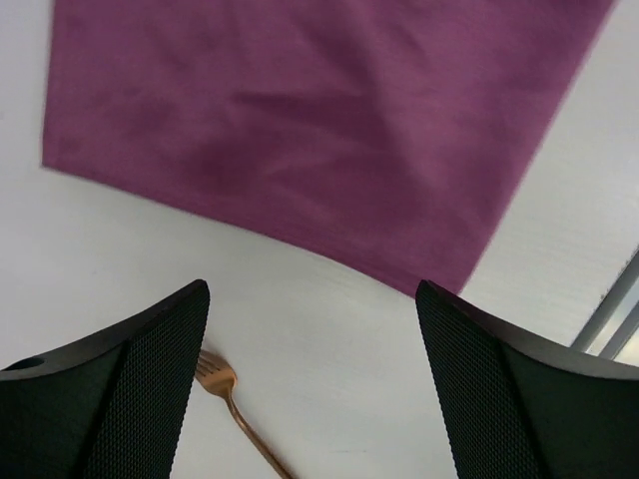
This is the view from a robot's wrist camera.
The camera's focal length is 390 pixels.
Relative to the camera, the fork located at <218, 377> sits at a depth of 264 millimeters.
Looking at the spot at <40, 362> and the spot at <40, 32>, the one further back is the spot at <40, 32>.
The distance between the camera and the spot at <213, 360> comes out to 262 millimeters.
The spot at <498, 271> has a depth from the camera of 227 millimeters.
